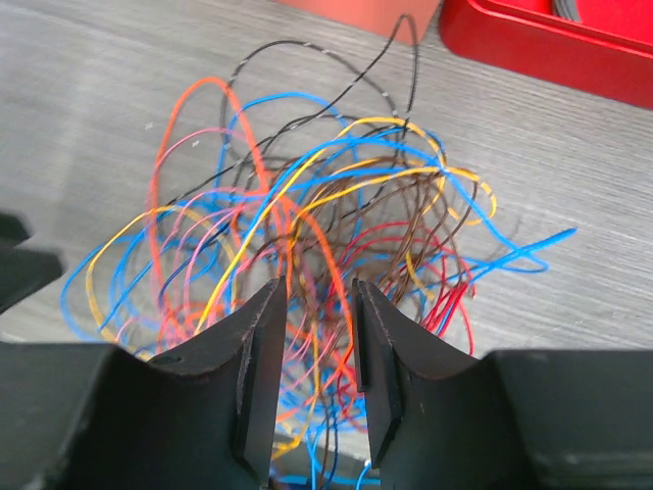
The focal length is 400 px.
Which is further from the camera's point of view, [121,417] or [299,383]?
[299,383]

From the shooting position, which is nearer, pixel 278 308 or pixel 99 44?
pixel 278 308

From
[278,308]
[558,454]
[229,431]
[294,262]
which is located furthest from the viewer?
[294,262]

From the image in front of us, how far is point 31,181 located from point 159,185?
0.092 metres

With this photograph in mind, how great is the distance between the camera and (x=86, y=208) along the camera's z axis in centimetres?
27.6

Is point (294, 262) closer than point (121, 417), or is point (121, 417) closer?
point (121, 417)

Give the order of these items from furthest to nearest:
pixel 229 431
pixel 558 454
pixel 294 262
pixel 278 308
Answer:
pixel 294 262
pixel 278 308
pixel 229 431
pixel 558 454

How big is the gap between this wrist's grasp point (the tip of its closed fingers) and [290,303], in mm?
121

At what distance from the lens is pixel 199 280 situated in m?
0.273

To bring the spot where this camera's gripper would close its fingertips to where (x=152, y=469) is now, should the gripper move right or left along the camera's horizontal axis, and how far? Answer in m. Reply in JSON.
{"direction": "left", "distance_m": 0.017}

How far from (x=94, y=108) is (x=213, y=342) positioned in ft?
0.849

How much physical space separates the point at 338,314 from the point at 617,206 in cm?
20.0

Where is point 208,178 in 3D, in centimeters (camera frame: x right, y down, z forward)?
(-8.1, -4.5, 27.2)

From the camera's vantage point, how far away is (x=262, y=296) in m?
0.124

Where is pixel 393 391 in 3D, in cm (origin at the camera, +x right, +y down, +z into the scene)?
(1.1, 2.5, 6.9)

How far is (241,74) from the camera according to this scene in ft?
0.885

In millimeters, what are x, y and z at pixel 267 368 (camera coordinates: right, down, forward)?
(-15, 31, 99)

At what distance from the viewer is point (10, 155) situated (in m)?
0.277

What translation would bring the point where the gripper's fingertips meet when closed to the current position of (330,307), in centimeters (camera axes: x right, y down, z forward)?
(0.4, 2.3, 11.0)

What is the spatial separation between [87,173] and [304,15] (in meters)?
0.184

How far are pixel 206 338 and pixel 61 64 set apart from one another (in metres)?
0.283

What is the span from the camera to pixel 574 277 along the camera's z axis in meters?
0.266

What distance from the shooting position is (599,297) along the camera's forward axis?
266mm

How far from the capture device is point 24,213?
0.911 ft

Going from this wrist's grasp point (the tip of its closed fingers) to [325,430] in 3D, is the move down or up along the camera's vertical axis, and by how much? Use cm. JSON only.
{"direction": "down", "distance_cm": 10.8}

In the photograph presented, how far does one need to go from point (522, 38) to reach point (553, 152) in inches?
3.13

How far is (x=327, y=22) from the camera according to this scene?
0.267 m
